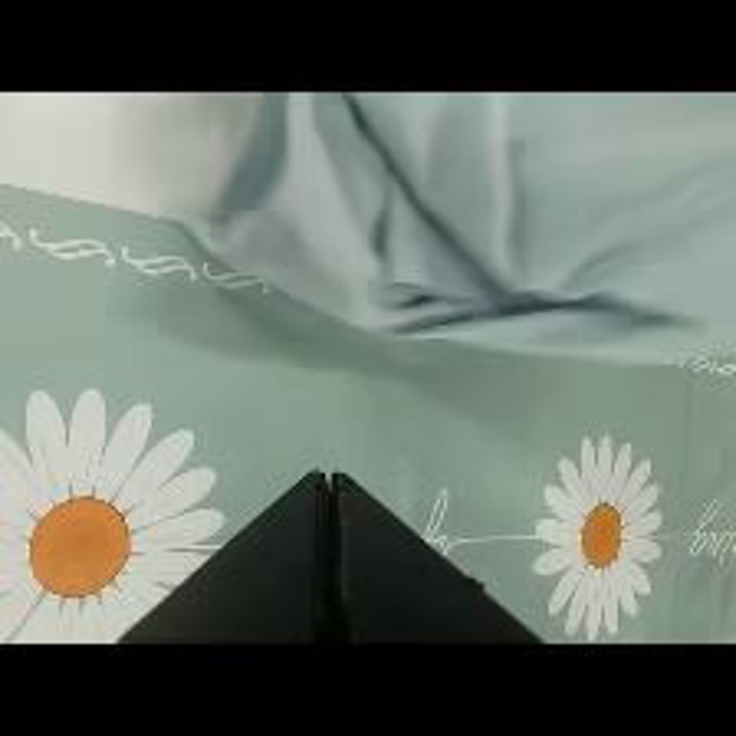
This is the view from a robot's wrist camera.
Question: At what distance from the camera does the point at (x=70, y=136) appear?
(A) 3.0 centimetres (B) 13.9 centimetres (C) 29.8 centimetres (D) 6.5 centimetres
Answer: (C) 29.8 centimetres

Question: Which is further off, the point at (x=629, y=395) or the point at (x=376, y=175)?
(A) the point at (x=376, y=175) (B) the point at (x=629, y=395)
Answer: (B) the point at (x=629, y=395)

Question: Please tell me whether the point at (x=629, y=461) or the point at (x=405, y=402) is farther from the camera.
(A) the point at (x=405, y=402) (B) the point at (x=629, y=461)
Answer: (B) the point at (x=629, y=461)

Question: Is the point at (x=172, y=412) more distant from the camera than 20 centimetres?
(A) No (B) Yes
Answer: (B) Yes

